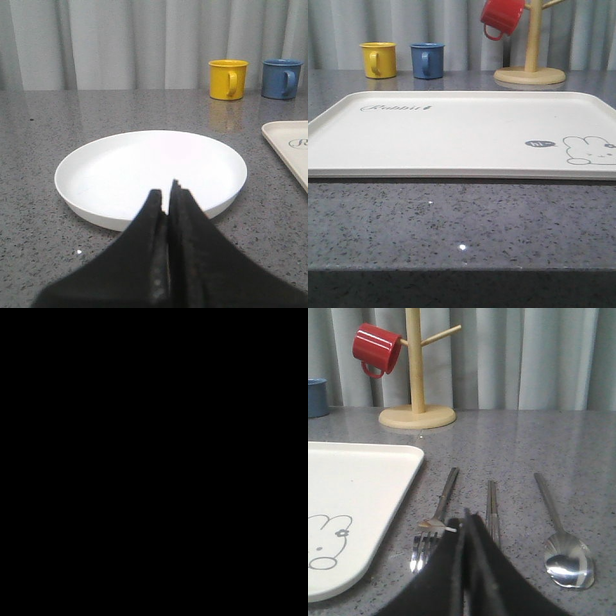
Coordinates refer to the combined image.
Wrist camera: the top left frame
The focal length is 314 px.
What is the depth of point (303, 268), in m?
0.212
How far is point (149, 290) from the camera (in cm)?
5.9
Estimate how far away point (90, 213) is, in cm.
24.2
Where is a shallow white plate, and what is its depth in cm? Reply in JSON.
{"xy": [126, 170], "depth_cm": 34.6}
